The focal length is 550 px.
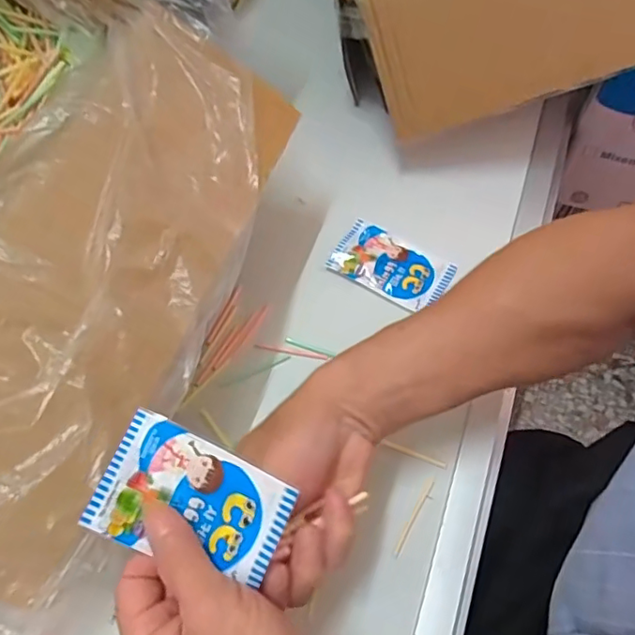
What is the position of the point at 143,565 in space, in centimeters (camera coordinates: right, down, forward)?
(-9.1, 13.0, 28.5)

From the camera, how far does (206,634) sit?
0.24 metres

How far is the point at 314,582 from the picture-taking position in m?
0.29

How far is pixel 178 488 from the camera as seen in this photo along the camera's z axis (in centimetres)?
29.6

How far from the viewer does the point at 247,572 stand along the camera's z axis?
10.77 inches

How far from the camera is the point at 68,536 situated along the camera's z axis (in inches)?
10.73

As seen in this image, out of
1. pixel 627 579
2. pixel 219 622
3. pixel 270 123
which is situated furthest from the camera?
pixel 270 123

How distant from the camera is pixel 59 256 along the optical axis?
309mm

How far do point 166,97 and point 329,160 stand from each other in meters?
0.28

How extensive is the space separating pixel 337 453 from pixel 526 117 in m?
0.38

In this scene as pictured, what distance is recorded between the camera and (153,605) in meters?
0.27

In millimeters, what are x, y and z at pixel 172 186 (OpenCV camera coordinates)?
(-93, -83, 353)

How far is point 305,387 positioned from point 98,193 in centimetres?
16.8

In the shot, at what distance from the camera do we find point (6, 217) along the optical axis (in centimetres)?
30.2

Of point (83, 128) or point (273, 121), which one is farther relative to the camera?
point (273, 121)

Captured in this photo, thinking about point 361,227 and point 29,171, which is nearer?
point 29,171

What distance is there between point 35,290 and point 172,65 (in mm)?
186

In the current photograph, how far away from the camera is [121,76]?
0.36m

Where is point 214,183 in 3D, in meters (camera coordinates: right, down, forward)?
(-0.070, -0.091, 0.377)

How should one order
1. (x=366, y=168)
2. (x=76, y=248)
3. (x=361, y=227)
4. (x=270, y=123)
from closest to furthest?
(x=76, y=248) → (x=270, y=123) → (x=361, y=227) → (x=366, y=168)

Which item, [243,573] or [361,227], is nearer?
[243,573]

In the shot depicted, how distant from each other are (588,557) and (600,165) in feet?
1.92

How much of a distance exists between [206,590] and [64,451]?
9.8cm
